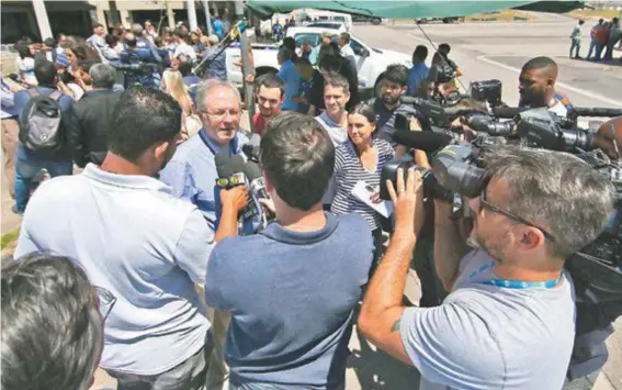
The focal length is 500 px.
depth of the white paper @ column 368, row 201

2.46m

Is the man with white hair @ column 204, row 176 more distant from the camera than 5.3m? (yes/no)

no

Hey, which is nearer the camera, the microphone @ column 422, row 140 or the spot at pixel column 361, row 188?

the microphone @ column 422, row 140

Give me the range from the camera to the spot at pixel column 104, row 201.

1.60m

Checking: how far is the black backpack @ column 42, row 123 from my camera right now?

3.35m

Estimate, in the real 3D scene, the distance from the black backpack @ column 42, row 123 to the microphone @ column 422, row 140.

2.73m

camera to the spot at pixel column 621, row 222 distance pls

1.40m

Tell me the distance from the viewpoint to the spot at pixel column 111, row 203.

1.60m

